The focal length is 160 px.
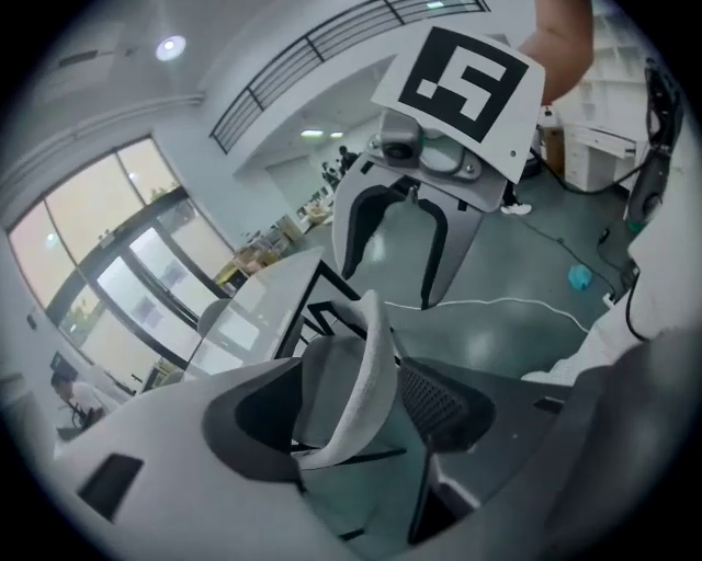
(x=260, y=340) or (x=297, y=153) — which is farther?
(x=297, y=153)

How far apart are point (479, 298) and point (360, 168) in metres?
1.19

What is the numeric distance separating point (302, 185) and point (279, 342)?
6509 millimetres

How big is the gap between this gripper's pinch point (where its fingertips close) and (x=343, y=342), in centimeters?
59.4

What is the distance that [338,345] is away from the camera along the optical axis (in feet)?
2.17

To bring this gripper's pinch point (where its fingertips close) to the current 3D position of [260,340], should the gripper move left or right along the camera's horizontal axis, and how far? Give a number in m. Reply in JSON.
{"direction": "left", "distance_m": 0.282}

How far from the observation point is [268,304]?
0.58 meters

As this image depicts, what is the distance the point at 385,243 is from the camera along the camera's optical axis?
6.722ft

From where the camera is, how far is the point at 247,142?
2.77m

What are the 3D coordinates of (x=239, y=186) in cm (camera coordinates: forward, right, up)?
(339.3, -289.3, 231.0)

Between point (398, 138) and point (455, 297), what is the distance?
3.955 feet

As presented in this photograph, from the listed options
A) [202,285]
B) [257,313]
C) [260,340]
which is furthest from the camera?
[202,285]

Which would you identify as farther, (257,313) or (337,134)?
(337,134)

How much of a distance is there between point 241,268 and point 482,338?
13.122 feet

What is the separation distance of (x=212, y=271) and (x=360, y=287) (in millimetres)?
3421

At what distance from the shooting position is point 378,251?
6.513ft

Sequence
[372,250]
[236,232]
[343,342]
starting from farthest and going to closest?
[236,232] → [372,250] → [343,342]

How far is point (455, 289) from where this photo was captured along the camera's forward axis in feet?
3.58

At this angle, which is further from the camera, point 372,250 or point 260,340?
point 372,250

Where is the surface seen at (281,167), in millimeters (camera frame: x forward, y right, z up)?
(4714, -2446, 3745)

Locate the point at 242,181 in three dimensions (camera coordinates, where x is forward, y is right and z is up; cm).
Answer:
(347.7, -288.9, 251.9)

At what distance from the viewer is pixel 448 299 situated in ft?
3.51

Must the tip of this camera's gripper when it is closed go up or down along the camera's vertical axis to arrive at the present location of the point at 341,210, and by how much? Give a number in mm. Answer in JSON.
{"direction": "up", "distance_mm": 111}

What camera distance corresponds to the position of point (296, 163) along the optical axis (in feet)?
17.62

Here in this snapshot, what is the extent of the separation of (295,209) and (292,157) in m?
2.17

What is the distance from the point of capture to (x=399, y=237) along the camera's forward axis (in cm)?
200.3

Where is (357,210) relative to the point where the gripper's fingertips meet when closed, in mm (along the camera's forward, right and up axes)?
(22, -5, 109)
